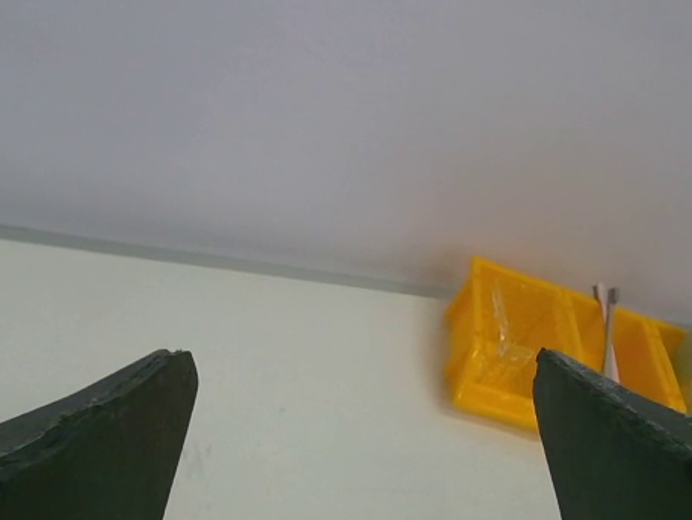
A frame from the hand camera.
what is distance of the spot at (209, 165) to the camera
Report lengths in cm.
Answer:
60.6 centimeters, roughly.
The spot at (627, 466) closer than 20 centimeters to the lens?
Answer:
Yes.
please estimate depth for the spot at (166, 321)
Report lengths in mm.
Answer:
Its depth is about 590 millimeters.
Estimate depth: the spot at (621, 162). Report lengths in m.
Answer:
Estimated at 0.665 meters.
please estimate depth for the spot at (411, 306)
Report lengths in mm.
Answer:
It's about 715 millimeters away.
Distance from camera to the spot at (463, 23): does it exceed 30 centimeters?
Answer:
Yes.
